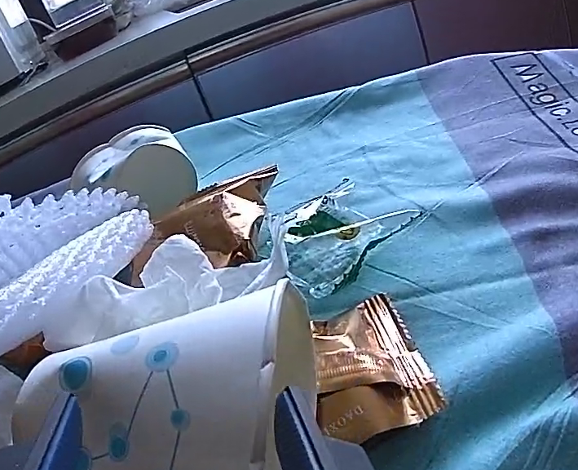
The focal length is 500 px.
The tipped paper cup @ (187, 418) and pixel (534, 389) sit about 11.2 centimeters from each other.
The tipped paper cup @ (187, 418) has a depth from the camera of 11.0 centimeters.
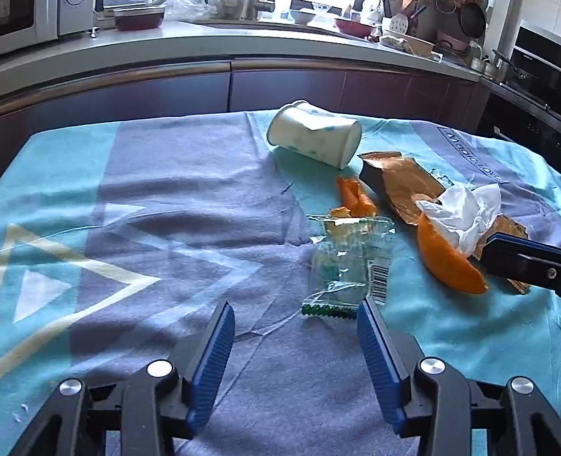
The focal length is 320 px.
Pixel (143, 86) and pixel (74, 163) sit about 28.9 centimeters from each other.
The teal-and-purple cloth @ (169, 222) has a depth from the camera of 22.3 centimeters.
